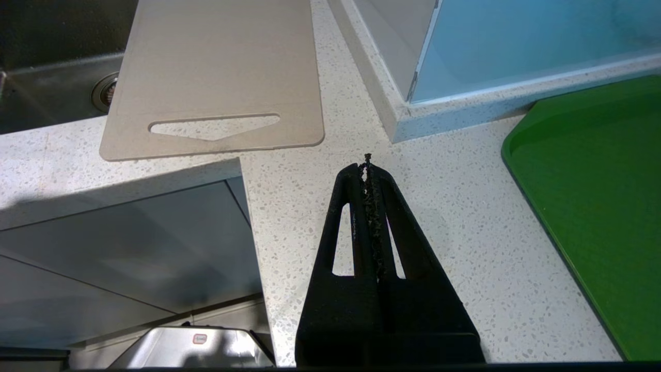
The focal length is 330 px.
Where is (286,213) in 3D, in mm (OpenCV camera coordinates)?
(-40, 23, 290)

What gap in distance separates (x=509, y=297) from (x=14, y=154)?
47.7 cm

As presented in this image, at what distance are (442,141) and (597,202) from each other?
0.526 feet

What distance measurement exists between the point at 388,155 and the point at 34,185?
336 millimetres

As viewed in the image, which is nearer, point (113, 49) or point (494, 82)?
point (494, 82)

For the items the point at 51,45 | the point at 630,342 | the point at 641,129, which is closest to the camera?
the point at 630,342

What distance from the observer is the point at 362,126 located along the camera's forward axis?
342mm

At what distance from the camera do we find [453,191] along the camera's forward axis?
310mm

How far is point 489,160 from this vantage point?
0.331 meters

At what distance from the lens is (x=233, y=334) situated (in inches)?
32.27

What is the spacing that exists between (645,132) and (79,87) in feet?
3.013

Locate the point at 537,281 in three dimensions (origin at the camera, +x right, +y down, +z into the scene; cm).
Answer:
(16.9, 7.8, 26.9)

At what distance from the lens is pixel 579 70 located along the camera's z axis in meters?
0.335

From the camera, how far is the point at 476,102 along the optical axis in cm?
32.6

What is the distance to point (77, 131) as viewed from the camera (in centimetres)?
33.7

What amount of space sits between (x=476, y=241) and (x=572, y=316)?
0.296 ft

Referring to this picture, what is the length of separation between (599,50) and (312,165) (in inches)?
11.82

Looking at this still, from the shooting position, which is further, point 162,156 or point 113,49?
point 113,49

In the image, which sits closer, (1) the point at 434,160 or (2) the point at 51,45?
(1) the point at 434,160

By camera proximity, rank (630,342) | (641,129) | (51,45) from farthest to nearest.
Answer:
(51,45) > (641,129) > (630,342)

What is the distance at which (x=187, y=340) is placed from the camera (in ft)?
2.673

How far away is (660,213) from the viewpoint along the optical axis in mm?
317

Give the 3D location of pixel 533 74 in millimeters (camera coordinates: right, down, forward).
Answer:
(202, -112, 329)
